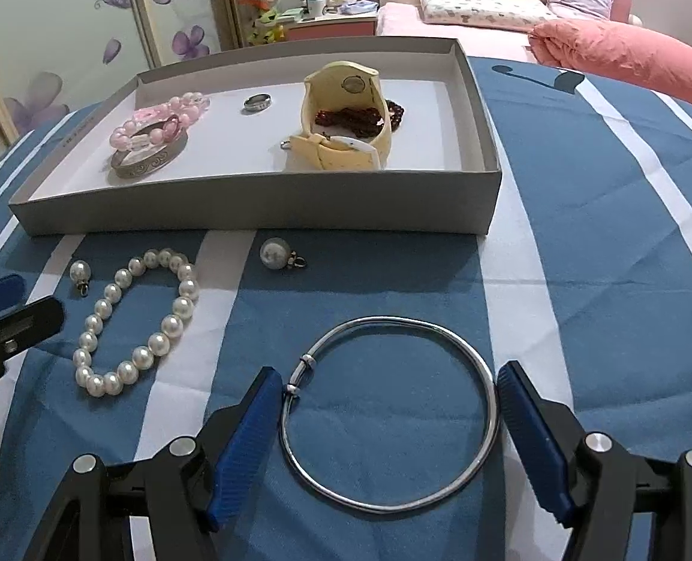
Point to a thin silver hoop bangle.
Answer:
(392, 415)

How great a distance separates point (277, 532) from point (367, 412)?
51mm

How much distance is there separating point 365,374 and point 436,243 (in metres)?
0.067

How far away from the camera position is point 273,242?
0.155m

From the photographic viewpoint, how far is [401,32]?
1270mm

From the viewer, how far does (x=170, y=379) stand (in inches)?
5.21

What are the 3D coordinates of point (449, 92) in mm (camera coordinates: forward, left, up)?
(249, -75, 144)

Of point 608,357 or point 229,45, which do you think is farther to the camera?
point 229,45

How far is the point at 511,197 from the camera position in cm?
17.2

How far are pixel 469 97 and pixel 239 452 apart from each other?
0.725 feet

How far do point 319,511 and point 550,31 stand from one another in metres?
1.418

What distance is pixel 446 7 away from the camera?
127.7 cm

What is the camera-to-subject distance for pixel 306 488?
0.104 metres

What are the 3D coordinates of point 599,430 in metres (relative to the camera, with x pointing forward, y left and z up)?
(0.099, -0.086, -0.053)

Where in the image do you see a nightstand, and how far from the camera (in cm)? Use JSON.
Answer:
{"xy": [332, 23], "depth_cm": 151.0}

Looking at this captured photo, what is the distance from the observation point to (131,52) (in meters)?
1.077

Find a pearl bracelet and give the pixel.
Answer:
(137, 322)

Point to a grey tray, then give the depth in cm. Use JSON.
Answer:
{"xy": [254, 214], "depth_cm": 16.5}

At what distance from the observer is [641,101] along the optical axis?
0.252 meters

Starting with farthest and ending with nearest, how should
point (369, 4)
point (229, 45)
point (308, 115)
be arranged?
point (229, 45) → point (369, 4) → point (308, 115)

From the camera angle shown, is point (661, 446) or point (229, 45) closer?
point (661, 446)
